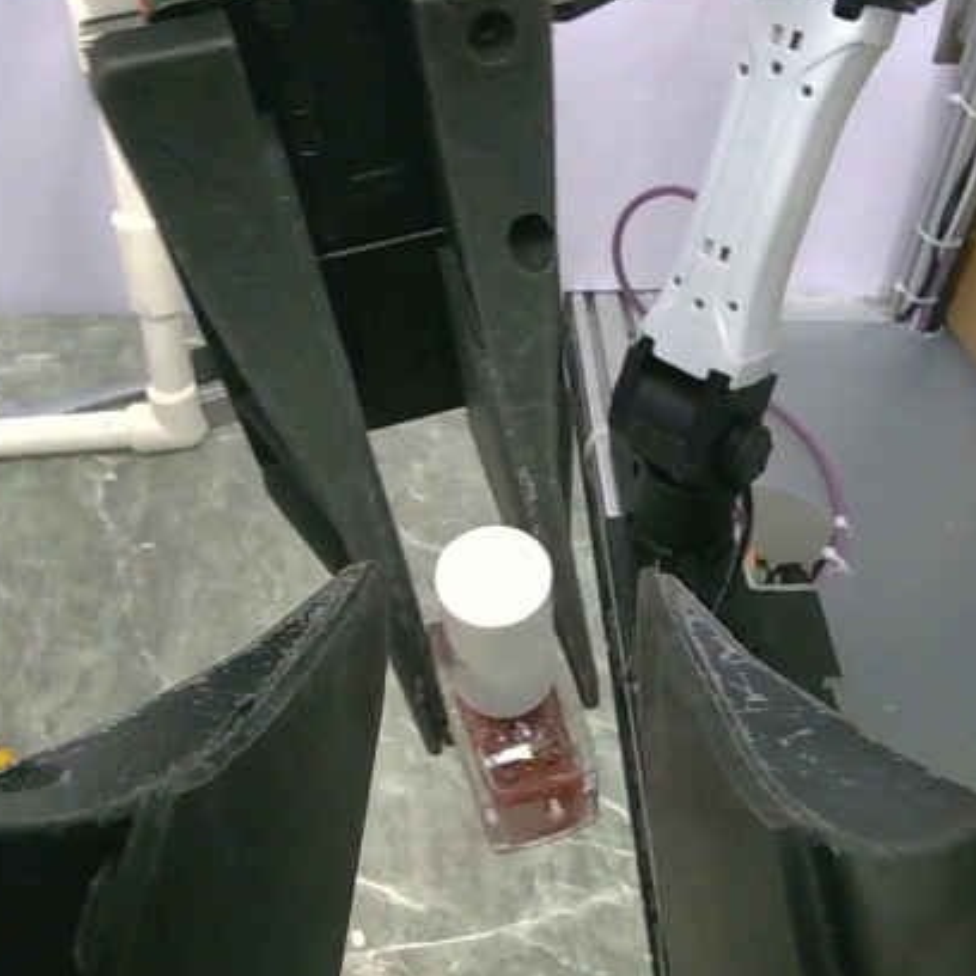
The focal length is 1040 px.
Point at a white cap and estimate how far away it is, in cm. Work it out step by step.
Location: (491, 560)
Opposite edges: (443, 625), (551, 618)
Span in the image = √((551 - 443)² + (625 - 618)²) = 108 px
True span ≈ 1.4 cm
Distance = focal length × true span / span in the image = 1040 × 1.4 / 108 = 13.5 cm
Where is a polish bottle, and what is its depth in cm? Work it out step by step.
Location: (510, 697)
Opposite edges: (445, 700), (564, 674)
Span in the image = √((564 - 445)² + (700 - 674)²) = 122 px
True span ≈ 1.9 cm
Distance = focal length × true span / span in the image = 1040 × 1.9 / 122 = 16.2 cm
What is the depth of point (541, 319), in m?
0.174
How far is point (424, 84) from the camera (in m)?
0.161
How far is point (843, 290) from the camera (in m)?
0.900
